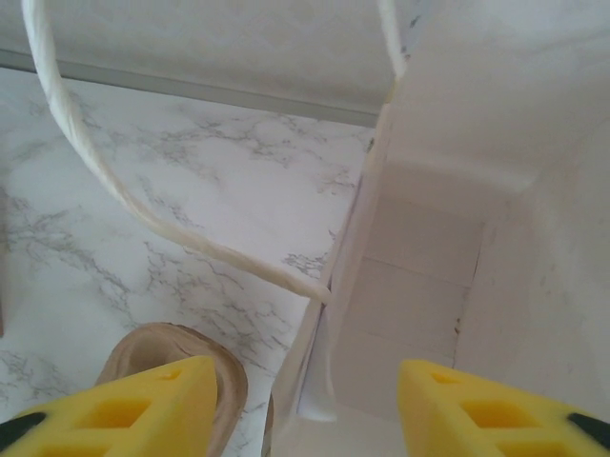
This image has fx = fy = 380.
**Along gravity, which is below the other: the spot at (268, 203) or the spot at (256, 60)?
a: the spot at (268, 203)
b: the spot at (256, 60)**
a

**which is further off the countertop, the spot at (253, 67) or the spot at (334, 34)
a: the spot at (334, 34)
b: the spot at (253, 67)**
a

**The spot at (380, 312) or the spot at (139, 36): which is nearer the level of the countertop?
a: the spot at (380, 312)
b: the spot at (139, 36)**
a

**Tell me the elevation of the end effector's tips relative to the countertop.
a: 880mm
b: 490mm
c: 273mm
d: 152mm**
c

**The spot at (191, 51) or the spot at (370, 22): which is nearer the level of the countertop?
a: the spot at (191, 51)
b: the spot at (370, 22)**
a

